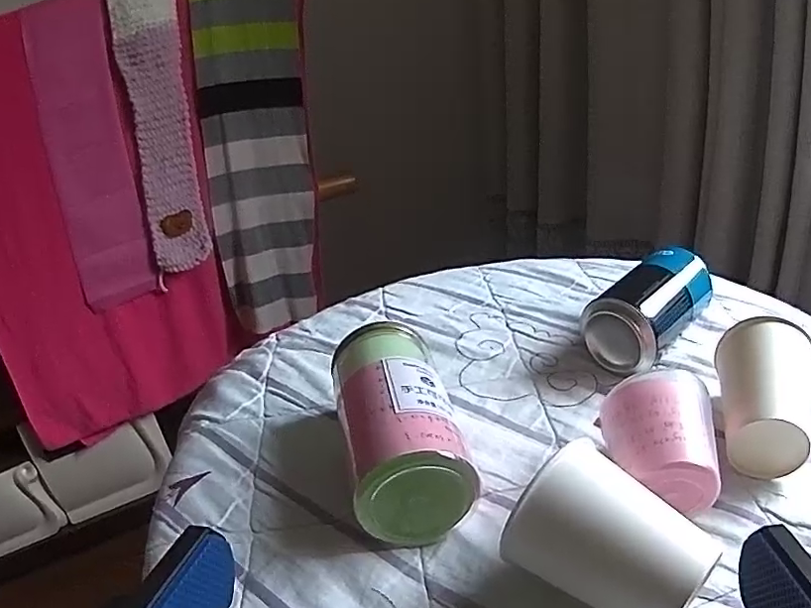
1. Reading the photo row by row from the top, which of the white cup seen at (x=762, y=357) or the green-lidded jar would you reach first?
The white cup.
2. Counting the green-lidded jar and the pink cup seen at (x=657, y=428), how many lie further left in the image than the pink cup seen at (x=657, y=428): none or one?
One.
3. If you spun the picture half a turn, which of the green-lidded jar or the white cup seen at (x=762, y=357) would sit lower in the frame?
The white cup.
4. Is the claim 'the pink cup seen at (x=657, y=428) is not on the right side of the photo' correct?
No.
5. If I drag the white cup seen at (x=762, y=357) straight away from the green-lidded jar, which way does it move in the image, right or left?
Right.
